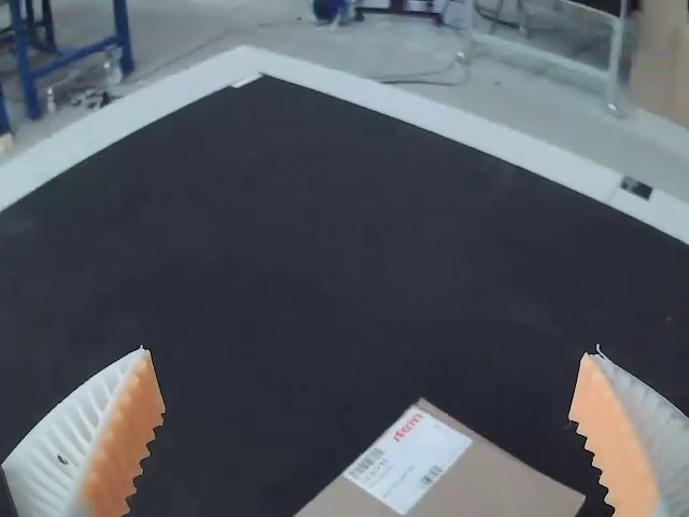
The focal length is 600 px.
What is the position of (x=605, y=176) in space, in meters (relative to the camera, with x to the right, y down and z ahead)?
(0.347, -0.138, 0.811)

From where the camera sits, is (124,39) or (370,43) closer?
(124,39)

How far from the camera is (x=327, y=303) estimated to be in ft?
1.903

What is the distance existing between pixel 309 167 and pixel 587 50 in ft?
12.725

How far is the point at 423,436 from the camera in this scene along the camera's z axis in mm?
349

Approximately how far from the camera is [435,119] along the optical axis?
925 millimetres

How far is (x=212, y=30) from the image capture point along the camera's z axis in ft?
13.332

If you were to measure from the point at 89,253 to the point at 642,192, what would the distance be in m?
0.748

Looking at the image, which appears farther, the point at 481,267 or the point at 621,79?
the point at 621,79

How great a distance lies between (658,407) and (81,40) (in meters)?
4.801

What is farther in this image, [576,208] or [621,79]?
[621,79]

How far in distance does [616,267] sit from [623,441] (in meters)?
0.583

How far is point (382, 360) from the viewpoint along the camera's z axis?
523mm

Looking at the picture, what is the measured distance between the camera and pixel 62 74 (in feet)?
11.478

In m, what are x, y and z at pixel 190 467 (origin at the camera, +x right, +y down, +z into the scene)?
(-0.143, 0.157, 0.427)

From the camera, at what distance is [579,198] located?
29.34 inches

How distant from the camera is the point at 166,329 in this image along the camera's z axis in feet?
1.786
